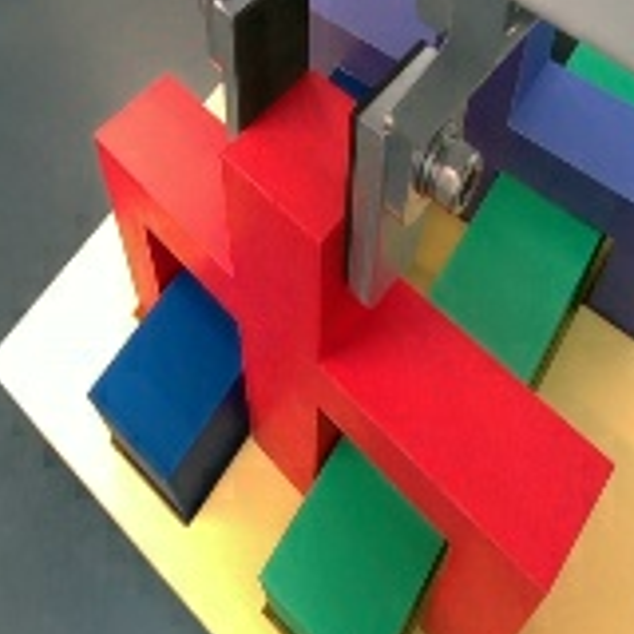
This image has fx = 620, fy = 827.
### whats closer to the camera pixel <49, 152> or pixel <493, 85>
pixel <493, 85>

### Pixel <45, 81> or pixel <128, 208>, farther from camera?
pixel <45, 81>

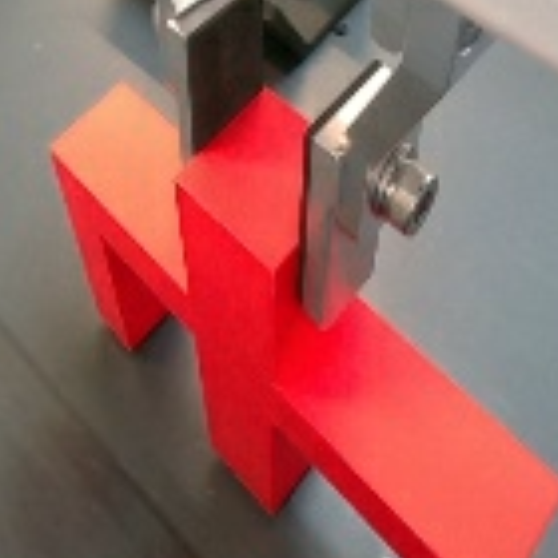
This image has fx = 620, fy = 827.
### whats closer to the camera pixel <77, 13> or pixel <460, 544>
pixel <460, 544>

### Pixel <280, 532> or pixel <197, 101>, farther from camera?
pixel <280, 532>

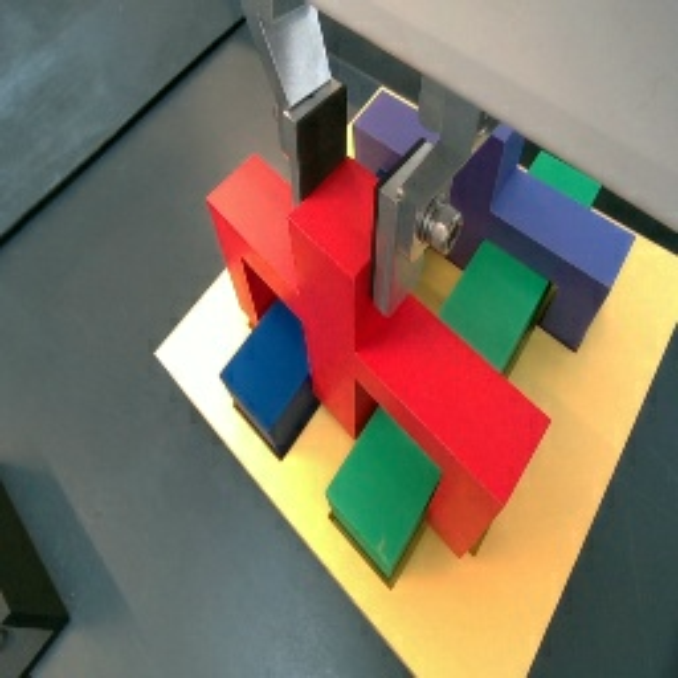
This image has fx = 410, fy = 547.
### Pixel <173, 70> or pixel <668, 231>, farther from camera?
pixel <173, 70>

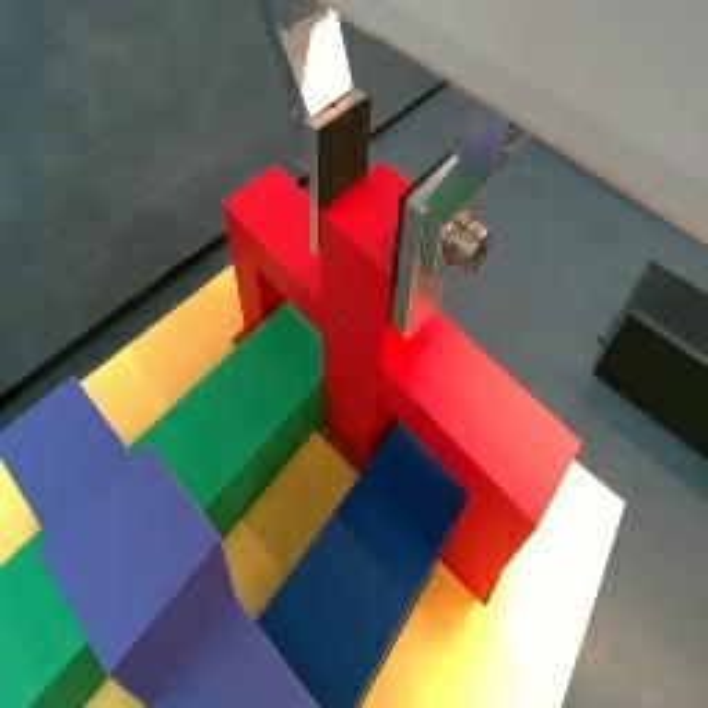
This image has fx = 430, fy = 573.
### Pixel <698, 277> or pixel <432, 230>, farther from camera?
pixel <698, 277>

